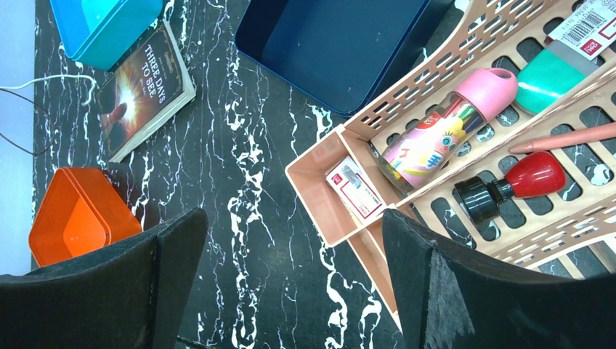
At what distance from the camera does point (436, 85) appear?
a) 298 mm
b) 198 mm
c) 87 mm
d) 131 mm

a

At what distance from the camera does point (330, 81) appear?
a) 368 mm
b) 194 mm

a

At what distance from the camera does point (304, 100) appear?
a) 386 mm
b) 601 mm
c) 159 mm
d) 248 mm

a

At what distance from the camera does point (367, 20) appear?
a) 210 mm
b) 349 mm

b

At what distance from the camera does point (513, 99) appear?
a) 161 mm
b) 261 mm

b

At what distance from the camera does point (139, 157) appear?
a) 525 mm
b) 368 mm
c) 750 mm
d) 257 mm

a

